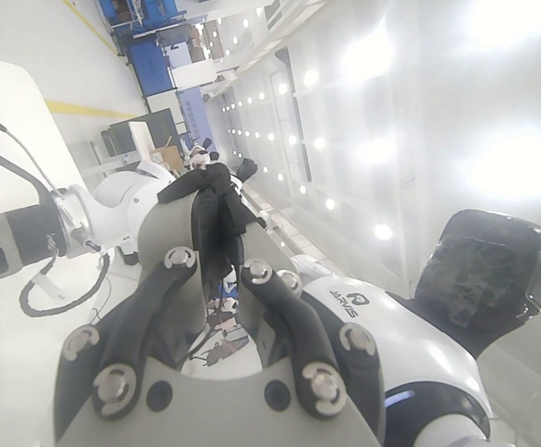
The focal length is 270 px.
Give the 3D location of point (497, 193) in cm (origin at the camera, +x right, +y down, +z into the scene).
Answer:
(267.2, -40.4, 382.2)

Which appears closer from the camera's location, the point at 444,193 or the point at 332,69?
the point at 444,193

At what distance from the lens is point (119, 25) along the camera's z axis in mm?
4402

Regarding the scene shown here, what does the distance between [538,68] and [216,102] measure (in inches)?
219.56

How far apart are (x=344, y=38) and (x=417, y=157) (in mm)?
2468

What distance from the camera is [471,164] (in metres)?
3.911

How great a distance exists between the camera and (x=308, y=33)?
5542 mm

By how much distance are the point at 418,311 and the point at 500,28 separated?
406.1cm

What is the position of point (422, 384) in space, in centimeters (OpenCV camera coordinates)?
(19.8, 21.4, 43.6)

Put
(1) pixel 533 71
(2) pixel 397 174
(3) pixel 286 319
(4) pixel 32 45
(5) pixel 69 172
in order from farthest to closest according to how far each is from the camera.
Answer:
(2) pixel 397 174 → (1) pixel 533 71 → (4) pixel 32 45 → (5) pixel 69 172 → (3) pixel 286 319

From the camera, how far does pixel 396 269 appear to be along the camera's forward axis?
18.028 feet

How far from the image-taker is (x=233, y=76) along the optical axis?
659.8 centimetres

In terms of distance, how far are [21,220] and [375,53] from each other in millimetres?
5369

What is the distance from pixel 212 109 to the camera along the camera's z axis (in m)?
6.628

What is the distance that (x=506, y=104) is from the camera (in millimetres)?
3399

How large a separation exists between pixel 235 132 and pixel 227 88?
111.0cm

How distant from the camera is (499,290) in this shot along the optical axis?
536mm

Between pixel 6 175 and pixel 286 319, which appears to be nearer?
pixel 286 319

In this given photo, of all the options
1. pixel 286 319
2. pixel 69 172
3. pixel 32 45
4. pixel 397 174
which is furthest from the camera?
pixel 397 174

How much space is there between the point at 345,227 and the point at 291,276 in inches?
253.45

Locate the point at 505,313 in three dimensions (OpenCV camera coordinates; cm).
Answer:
(37.6, 14.2, 54.2)

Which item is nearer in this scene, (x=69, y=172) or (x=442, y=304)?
(x=442, y=304)

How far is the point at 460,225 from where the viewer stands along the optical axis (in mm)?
615
